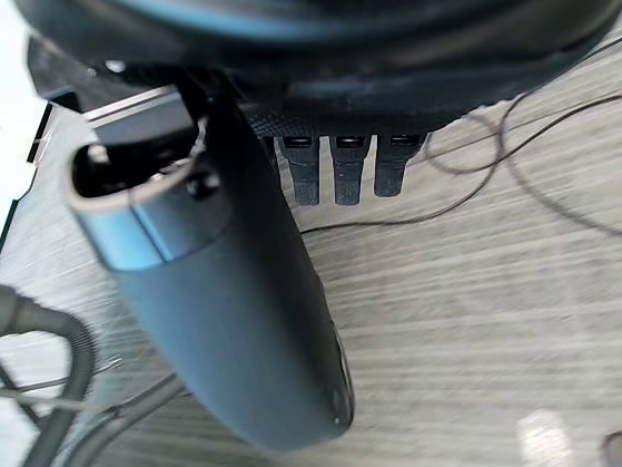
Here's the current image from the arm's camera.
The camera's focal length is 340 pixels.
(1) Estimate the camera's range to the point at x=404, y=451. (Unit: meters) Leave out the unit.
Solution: 0.581
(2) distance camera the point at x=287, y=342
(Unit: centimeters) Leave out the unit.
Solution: 6.4
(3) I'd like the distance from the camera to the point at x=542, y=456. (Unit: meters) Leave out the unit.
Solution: 0.469
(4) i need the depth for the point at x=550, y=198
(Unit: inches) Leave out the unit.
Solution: 21.7
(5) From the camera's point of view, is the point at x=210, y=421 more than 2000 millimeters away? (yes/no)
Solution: no
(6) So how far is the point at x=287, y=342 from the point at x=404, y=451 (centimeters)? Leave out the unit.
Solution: 65.0
